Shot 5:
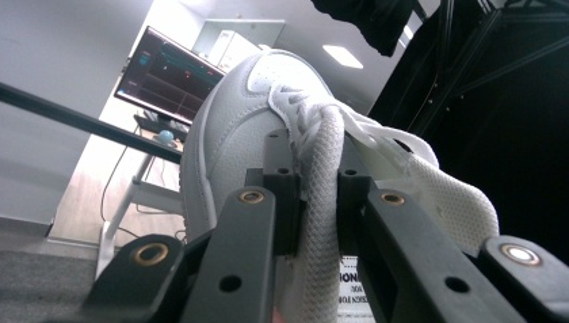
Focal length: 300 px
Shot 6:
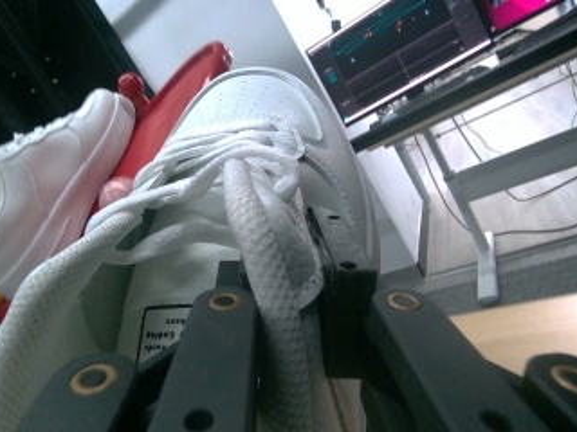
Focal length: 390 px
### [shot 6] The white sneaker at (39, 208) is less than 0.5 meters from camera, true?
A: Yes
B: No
A

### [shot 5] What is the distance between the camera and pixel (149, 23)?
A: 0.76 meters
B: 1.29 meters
B

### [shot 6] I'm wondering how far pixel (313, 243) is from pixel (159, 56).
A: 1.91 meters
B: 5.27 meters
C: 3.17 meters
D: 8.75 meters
A

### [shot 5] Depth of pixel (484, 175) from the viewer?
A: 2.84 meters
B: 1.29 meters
B

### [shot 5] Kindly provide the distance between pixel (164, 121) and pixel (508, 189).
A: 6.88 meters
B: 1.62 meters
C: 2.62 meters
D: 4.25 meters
B

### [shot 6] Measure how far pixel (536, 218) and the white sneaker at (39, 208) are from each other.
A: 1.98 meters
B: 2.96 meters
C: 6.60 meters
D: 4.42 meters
A

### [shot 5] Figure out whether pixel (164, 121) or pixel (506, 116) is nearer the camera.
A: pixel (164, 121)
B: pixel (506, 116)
B

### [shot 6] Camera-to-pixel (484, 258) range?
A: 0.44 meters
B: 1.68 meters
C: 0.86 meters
B

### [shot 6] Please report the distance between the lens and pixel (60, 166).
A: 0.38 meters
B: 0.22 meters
A

